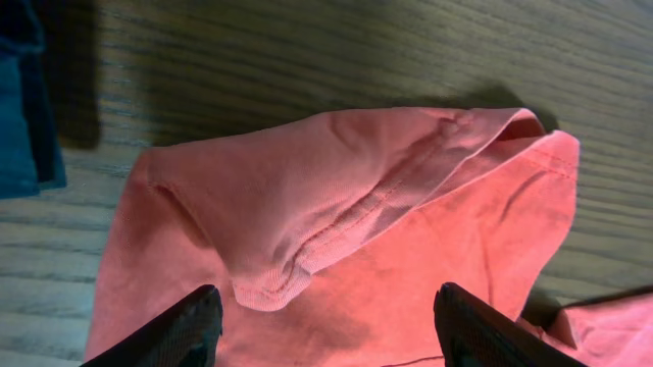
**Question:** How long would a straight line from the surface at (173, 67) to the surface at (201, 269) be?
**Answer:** 7.4 cm.

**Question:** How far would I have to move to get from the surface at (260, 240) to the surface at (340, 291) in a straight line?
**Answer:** 5.5 cm.

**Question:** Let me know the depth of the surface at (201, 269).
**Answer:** 12.4 cm.

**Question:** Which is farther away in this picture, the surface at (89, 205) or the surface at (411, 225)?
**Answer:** The surface at (411, 225).

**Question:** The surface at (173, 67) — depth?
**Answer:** 11.6 cm.

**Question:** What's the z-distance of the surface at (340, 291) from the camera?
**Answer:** 15.0 cm.

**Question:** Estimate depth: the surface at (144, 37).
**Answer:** 11.2 cm.

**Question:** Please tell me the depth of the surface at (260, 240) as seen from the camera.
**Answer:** 11.3 cm.

